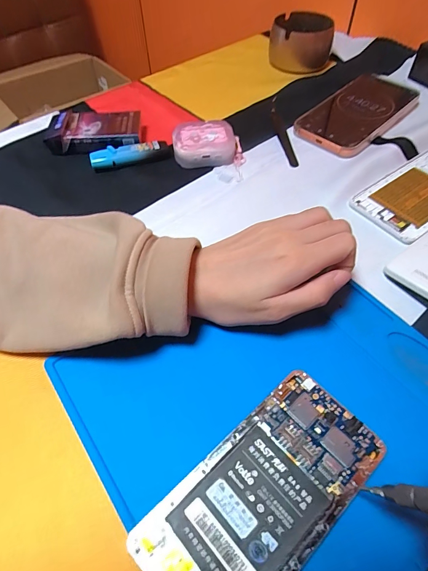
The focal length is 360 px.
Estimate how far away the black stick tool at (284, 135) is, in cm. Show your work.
Edge pixels: (273, 97), (295, 167)
Physical span across the line of sight ≈ 8.6 cm
Span in the image = sqrt((295 - 273)^2 + (167 - 97)^2) = 73 px
Depth = focal length * physical span / span in the image = 360 * 8.6 / 73 = 42.4 cm
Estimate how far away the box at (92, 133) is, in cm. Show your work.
Edge pixels: (45, 133), (141, 133)
Physical span across the line of sight ≈ 10.8 cm
Span in the image = 141 - 45 = 96 px
Depth = focal length * physical span / span in the image = 360 * 10.8 / 96 = 40.5 cm
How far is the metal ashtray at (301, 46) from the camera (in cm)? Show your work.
Edge pixels: (269, 42), (332, 42)
Physical span across the line of sight ≈ 8.9 cm
Span in the image = 332 - 269 = 63 px
Depth = focal length * physical span / span in the image = 360 * 8.9 / 63 = 50.9 cm
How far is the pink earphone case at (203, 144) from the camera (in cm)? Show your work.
Edge pixels: (172, 143), (240, 143)
Physical span across the line of sight ≈ 7.3 cm
Span in the image = 240 - 172 = 68 px
Depth = focal length * physical span / span in the image = 360 * 7.3 / 68 = 38.6 cm
